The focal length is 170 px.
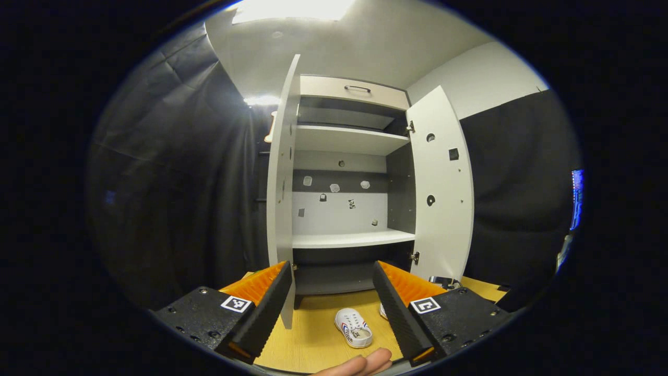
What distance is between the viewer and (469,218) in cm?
31.4

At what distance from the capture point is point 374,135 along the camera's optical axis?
0.599m

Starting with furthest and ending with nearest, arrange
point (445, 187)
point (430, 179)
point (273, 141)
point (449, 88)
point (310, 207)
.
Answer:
1. point (449, 88)
2. point (310, 207)
3. point (430, 179)
4. point (445, 187)
5. point (273, 141)

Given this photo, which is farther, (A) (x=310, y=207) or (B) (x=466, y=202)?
(A) (x=310, y=207)

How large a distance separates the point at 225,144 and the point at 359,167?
78.2 centimetres

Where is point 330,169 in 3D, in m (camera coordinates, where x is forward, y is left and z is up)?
(0.780, 0.013, 0.113)

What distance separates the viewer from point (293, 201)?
743 mm

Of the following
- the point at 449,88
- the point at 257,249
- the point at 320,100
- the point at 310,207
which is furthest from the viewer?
the point at 449,88

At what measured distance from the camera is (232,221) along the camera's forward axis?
87.2 centimetres

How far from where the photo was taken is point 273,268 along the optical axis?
12.5cm

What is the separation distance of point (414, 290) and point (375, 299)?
1.947ft

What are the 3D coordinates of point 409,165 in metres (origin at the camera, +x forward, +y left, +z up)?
(0.625, -0.311, 0.117)

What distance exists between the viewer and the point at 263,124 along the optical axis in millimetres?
1026

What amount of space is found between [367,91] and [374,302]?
38.57 inches

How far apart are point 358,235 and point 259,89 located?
136.8 centimetres

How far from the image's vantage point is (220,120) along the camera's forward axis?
676 millimetres

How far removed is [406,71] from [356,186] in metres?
1.891

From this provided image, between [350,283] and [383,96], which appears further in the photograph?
[383,96]

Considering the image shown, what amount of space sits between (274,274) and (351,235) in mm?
551

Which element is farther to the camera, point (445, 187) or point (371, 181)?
point (371, 181)

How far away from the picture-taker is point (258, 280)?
100 millimetres

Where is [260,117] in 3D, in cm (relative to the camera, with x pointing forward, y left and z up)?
(102.0, 52.6, 59.8)

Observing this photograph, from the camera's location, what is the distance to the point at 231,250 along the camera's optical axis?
81.3cm
